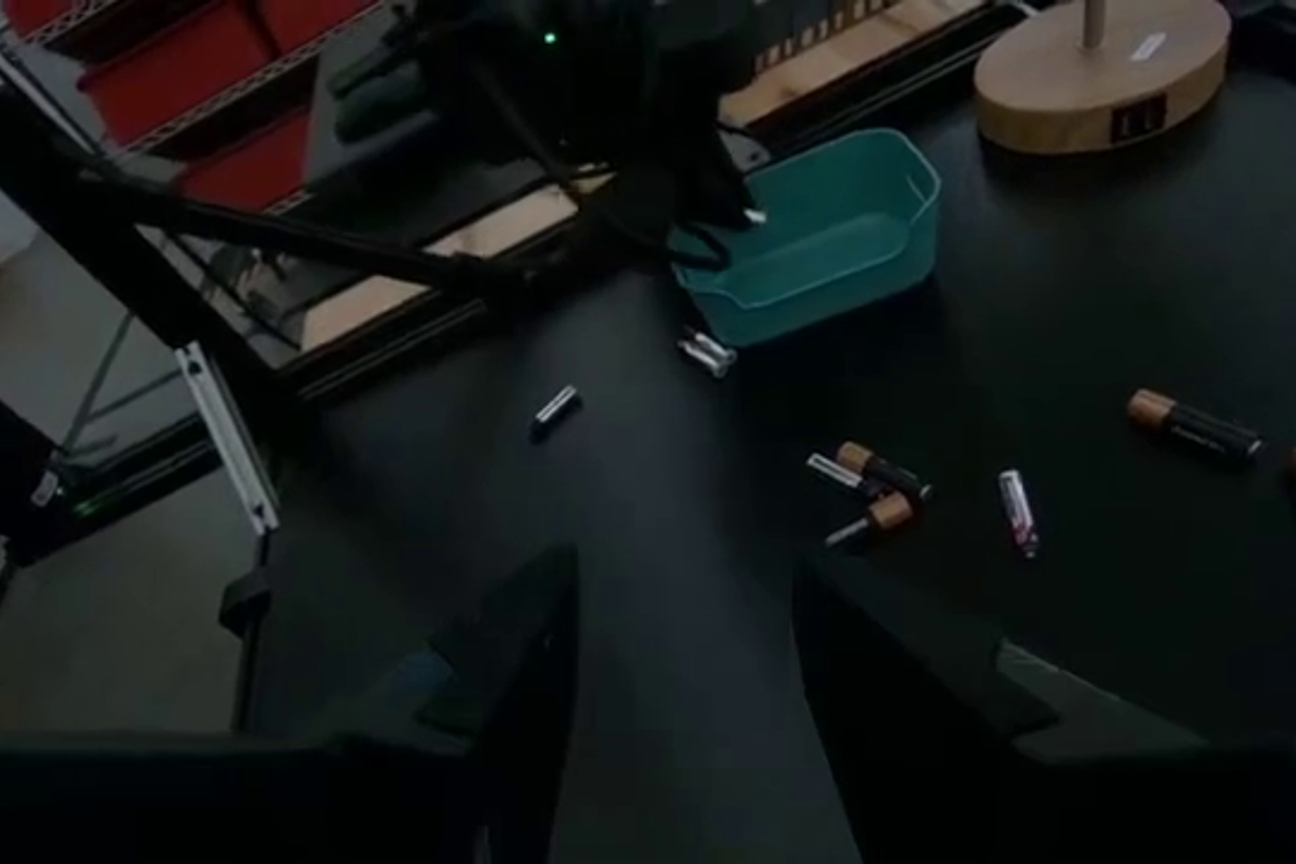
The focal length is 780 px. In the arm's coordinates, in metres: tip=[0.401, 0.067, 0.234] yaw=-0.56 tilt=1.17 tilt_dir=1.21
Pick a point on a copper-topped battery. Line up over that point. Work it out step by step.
Copper-topped battery: pixel (1165, 416)
Spot straight below the gripper: below the image
Gap right in the image ≈ 0.154 m
Gap up in the image ≈ 0.182 m
Image right, in the arm's axes = (cos(yaw), sin(yaw)) = (cos(-0.56), sin(-0.56)) = (0.847, -0.531)
Image up, in the arm's axes = (-sin(yaw), cos(yaw)) = (0.531, 0.847)
Move = gap right × image right + gap up × image up = 0.154 × (0.847, -0.531) + 0.182 × (0.531, 0.847) = (0.227, 0.072) m
Target = tip + move = (0.401, 0.067) + (0.227, 0.072) = (0.628, 0.139) m
Length of the move = √(0.227² + 0.072²) = 0.238 m
Lined up before moving (within 0.02 m)? 0.238 ≥ 0.02, so no
